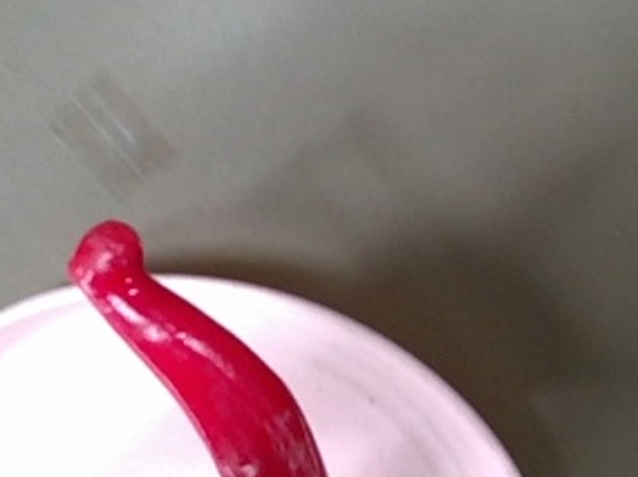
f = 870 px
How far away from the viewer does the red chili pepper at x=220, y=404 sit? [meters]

About 0.142 m.

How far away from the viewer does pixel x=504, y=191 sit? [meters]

About 0.223 m.

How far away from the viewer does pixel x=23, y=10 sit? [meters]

About 0.226 m.

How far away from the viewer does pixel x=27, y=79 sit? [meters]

About 0.231 m.

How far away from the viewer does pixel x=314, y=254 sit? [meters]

About 0.234 m.

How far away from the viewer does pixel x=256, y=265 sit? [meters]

About 0.237 m.

